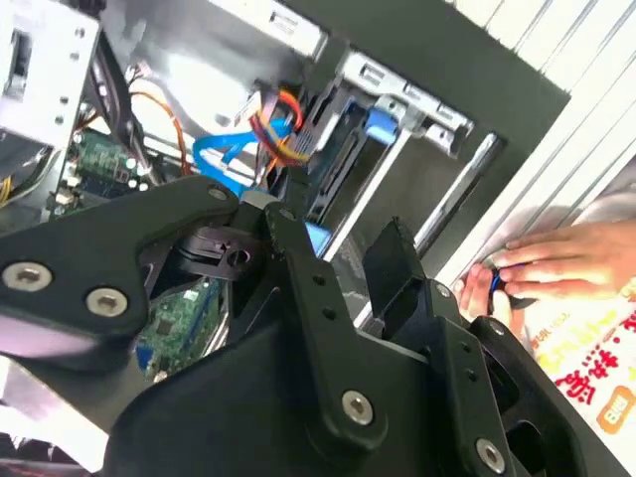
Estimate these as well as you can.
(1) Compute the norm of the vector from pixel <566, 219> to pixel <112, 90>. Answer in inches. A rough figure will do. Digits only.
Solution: 20
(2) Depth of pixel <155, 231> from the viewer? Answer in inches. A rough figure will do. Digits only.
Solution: 3
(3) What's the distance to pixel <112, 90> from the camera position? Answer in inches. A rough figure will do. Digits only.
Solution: 8
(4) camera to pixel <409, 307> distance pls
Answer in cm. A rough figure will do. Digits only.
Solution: 12
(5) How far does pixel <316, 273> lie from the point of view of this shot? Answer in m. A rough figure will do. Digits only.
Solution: 0.09
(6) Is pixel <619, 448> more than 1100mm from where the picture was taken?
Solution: No.
